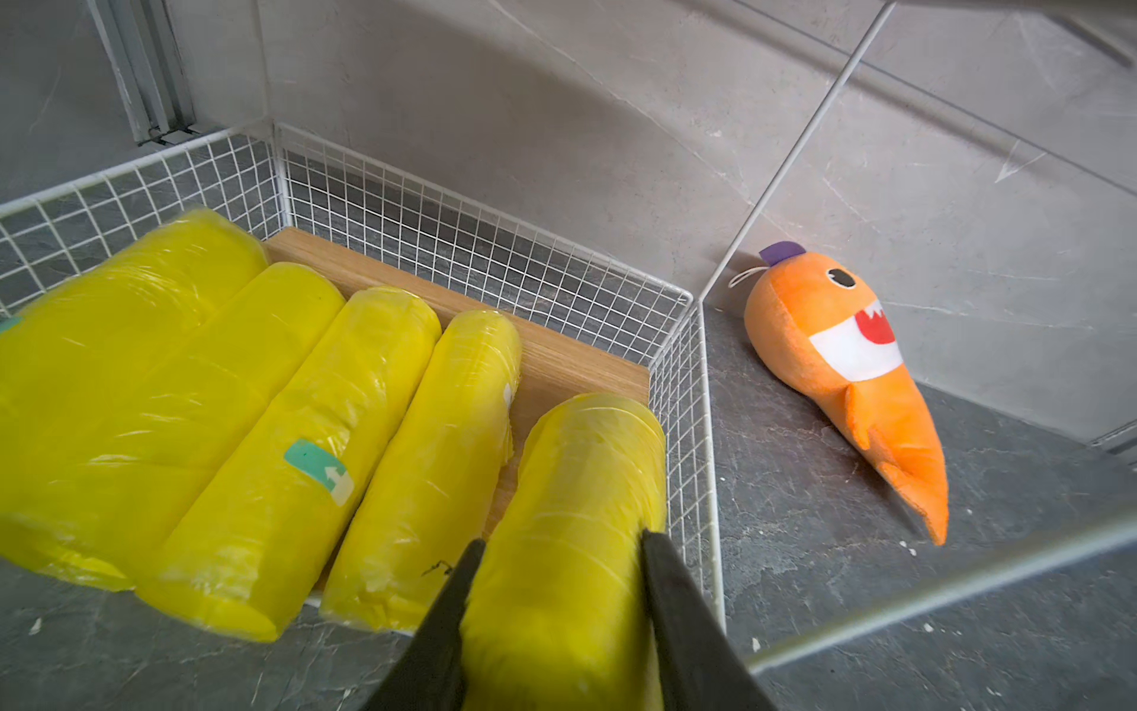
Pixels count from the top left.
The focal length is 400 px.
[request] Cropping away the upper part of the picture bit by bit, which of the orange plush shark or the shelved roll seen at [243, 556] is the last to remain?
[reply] the shelved roll
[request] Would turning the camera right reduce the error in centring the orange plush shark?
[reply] yes
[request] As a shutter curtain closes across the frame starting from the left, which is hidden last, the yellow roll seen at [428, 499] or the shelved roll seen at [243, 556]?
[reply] the yellow roll
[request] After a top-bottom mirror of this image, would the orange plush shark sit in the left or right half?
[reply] right
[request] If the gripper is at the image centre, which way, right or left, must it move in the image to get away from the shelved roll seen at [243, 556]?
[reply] right
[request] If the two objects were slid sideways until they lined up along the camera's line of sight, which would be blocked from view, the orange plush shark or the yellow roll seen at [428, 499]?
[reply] the orange plush shark
